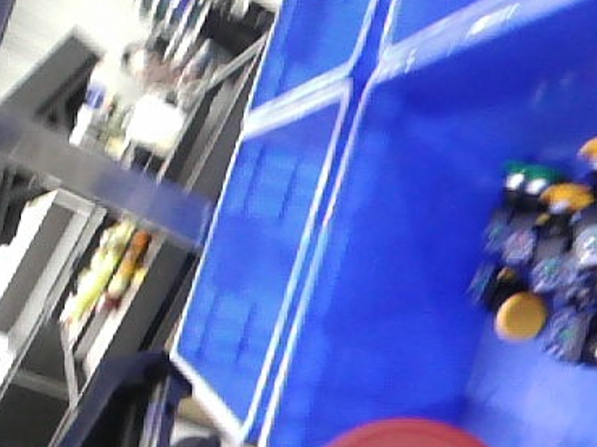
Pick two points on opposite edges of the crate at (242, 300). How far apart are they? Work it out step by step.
Physical size ≈ 32.1 cm
Edge pixels: (210, 410), (301, 101)
Size in the image = √((301 − 210)² + (410 − 101)²) = 322 px
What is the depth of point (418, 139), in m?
0.63
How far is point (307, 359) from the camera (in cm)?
60.6
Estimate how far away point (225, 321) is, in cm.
101.0
